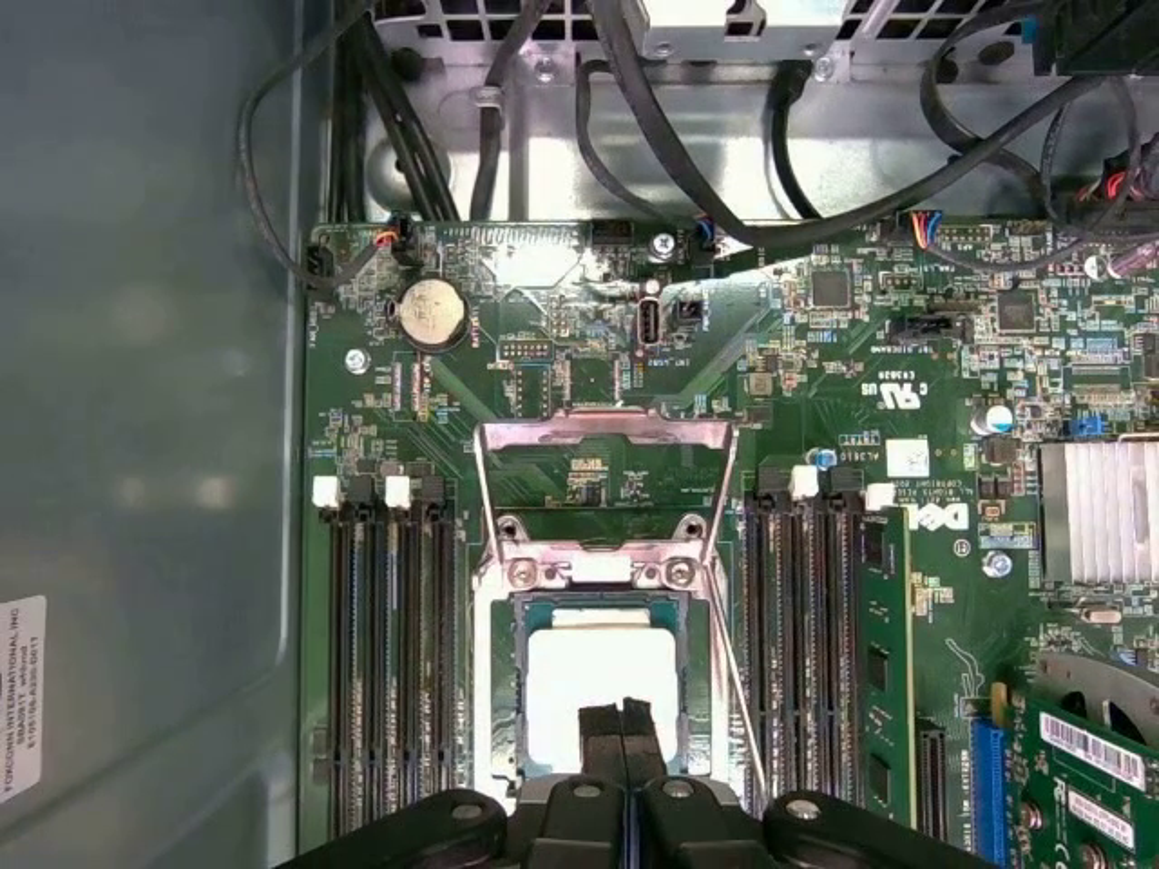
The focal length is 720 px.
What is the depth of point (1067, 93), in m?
0.203
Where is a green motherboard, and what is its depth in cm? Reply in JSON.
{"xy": [830, 415], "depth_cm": 22.0}
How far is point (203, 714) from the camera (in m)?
0.165
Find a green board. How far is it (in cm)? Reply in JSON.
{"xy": [803, 352], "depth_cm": 22.1}
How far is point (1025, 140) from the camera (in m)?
0.223
